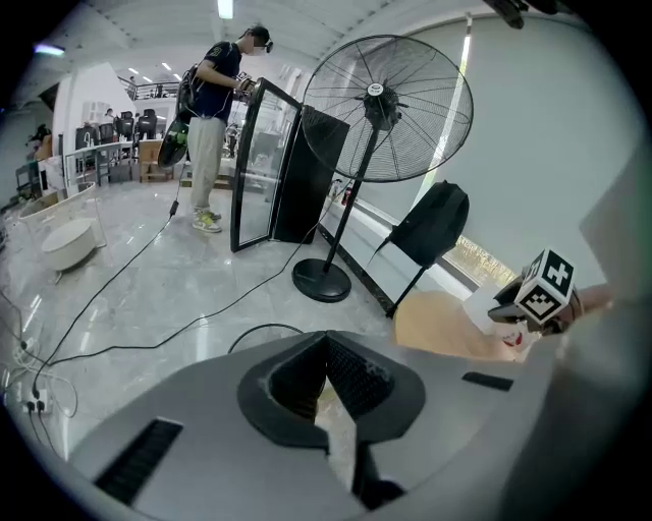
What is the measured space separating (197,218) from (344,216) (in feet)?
3.898

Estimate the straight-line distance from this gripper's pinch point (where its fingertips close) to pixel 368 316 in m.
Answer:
0.864

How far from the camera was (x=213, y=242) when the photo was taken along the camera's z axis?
101.1 centimetres

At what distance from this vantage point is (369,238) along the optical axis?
1087mm

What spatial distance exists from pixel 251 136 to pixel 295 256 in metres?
0.849

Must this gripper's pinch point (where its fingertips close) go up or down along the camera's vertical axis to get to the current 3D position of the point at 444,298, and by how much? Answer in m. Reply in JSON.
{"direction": "down", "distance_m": 0.076}

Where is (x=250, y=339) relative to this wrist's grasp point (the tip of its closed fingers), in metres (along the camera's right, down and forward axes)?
(-0.296, 0.263, 0.416)

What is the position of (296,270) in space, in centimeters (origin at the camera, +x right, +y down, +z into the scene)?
(-18.1, 8.0, 100.7)

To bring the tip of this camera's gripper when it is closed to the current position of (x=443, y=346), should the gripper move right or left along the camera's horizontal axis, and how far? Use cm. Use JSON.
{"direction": "right", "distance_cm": 23.4}

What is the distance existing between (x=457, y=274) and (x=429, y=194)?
1.693 feet

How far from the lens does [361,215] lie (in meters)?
1.367

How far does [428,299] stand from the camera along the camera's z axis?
376 millimetres

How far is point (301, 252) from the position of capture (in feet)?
4.175

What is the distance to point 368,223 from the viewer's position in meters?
1.176

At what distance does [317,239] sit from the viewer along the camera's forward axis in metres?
1.584

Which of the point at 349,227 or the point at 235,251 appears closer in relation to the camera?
the point at 235,251

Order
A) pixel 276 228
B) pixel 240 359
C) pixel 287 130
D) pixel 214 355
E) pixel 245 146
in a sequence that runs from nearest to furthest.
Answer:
pixel 240 359, pixel 214 355, pixel 245 146, pixel 287 130, pixel 276 228

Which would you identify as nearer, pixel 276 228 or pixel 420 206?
pixel 420 206

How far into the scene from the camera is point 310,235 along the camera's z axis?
138.5cm

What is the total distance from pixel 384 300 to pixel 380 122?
3.280ft

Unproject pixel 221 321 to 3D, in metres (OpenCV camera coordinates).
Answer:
(-0.455, 0.279, 0.583)

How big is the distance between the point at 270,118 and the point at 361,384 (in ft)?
3.566

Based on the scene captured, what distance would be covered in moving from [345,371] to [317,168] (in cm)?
122.0

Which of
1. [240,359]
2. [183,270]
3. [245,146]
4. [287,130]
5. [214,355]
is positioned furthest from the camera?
[287,130]

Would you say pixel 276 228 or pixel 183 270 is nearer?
pixel 183 270

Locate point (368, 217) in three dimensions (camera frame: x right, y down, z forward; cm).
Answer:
(41.0, -38.4, 139.1)

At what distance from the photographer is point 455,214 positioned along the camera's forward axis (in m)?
0.603
